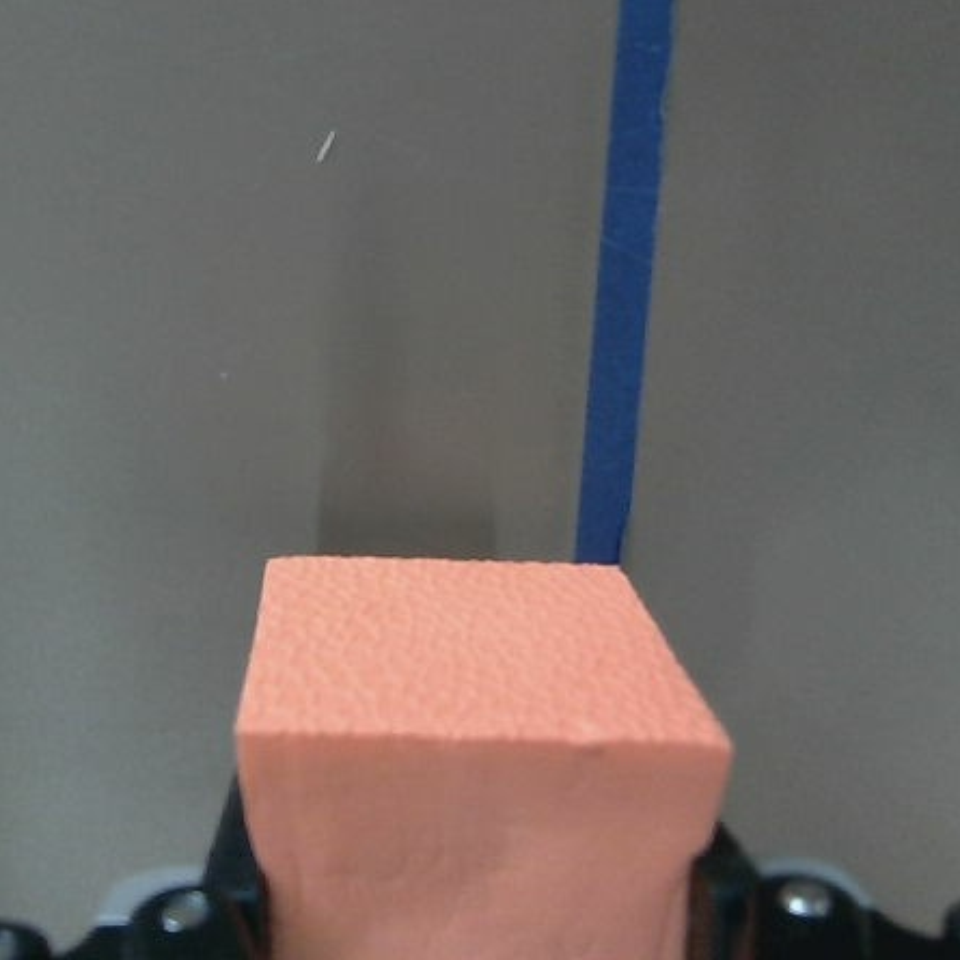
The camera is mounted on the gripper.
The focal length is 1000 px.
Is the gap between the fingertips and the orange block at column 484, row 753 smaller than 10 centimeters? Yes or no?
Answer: Yes
